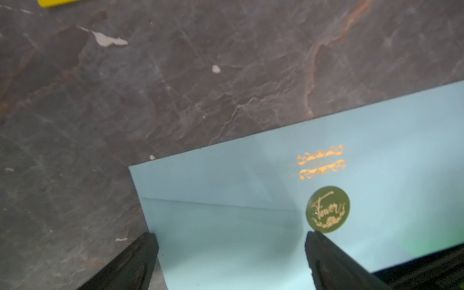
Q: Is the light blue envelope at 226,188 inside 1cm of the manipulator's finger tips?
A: no
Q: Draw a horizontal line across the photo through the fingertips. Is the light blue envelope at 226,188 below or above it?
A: above
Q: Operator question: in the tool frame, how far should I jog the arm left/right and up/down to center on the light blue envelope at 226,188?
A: left by 0.2cm, up by 2.4cm
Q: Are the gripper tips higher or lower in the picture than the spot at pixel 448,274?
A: higher
